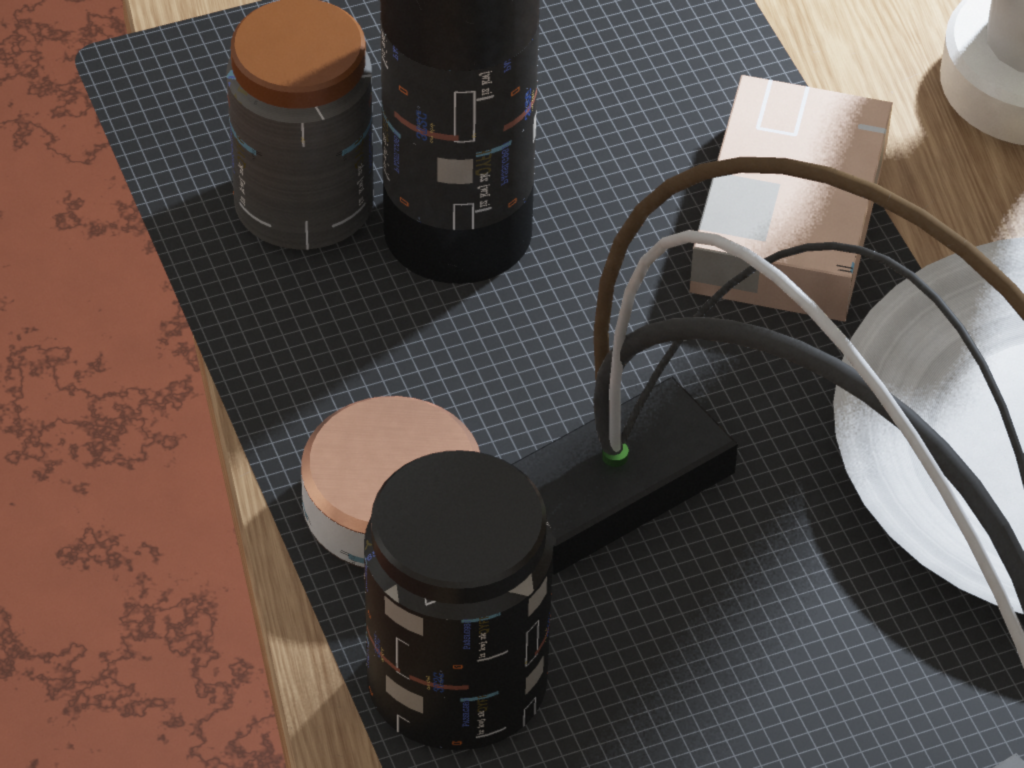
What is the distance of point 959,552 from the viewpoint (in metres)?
1.67

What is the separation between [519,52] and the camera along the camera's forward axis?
66.23 inches

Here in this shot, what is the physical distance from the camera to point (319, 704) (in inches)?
63.79

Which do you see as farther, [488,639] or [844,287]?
[844,287]

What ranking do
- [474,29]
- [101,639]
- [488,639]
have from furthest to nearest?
1. [101,639]
2. [474,29]
3. [488,639]

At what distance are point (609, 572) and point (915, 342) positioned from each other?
0.20m

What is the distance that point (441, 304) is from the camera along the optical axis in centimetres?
177.9

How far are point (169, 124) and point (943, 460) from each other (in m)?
0.56

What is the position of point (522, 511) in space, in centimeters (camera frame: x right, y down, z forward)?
(0.5, 5.5, 153.6)

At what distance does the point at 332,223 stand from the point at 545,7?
21.2 centimetres

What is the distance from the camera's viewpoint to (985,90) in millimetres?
1839

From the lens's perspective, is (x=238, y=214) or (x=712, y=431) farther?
(x=238, y=214)

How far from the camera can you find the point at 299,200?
176.6cm

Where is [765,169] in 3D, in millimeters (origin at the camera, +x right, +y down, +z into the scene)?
(108, -92, 1517)

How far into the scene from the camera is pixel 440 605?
4.995ft

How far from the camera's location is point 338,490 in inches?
65.19

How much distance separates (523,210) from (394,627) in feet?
1.00
